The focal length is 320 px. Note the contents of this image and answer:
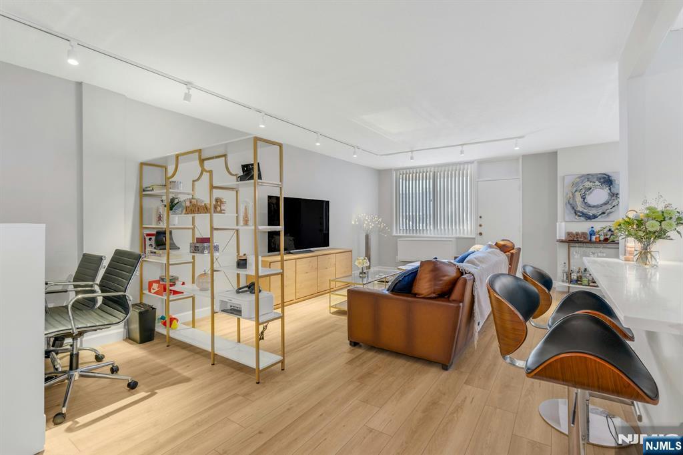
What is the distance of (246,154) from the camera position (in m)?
4.70

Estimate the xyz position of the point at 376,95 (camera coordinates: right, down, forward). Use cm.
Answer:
(36, -137, 331)

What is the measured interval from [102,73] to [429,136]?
4034 millimetres

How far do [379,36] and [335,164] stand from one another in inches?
166

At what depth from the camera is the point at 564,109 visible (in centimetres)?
377

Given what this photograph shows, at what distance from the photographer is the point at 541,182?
6137 mm

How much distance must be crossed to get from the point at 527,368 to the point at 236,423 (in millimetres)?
1706

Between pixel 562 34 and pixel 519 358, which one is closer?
pixel 562 34

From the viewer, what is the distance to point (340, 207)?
6633 millimetres

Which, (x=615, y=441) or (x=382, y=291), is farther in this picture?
(x=382, y=291)

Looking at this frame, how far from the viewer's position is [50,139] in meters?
2.95

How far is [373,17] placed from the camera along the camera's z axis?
6.79 ft

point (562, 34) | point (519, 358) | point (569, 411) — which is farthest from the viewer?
point (519, 358)

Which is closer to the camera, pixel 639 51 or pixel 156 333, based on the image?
pixel 639 51

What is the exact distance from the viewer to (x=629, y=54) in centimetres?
224

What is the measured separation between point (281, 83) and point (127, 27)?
122 cm

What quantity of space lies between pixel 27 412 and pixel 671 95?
4307mm

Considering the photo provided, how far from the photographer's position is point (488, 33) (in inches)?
88.4

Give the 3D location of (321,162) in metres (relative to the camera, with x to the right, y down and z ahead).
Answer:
(-0.38, -1.24, 6.10)

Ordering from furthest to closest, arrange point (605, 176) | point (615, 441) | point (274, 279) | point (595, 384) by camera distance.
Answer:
point (605, 176) → point (274, 279) → point (615, 441) → point (595, 384)

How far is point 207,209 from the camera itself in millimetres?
3064

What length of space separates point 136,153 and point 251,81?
165 cm

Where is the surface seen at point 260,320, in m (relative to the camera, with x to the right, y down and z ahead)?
(-0.65, 0.75, 2.57)
